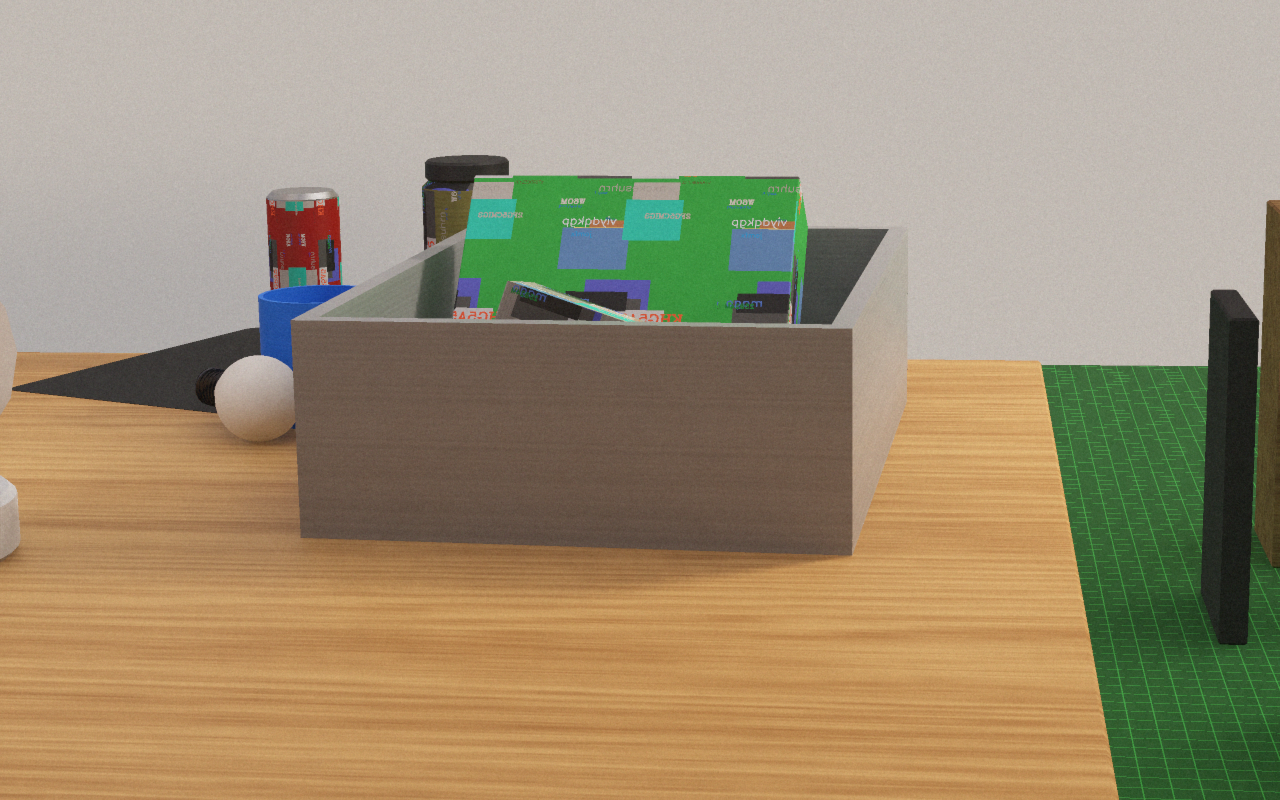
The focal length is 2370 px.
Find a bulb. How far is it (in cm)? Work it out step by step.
Position in the image: (251, 397)
Edges: (243, 358), (246, 439)
Size in the image = sqrt((246 - 243)^2 + (439 - 358)^2) = 81 px
True size ≈ 5.2 cm
Depth = focal length * true size / size in the image = 2370 * 5.2 / 81 = 152.1 cm
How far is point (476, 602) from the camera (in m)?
1.16
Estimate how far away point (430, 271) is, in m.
1.49
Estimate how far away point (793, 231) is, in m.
1.44
